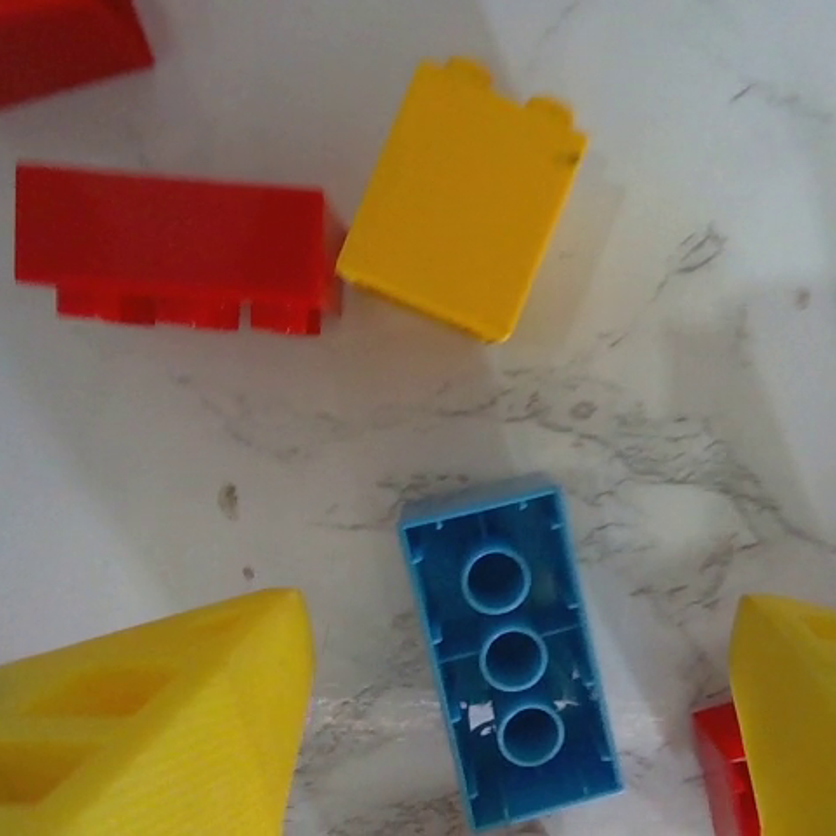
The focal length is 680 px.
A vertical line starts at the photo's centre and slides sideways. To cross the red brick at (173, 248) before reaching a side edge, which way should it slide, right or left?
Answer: left
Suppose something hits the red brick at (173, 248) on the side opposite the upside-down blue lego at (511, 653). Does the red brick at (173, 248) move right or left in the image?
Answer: right
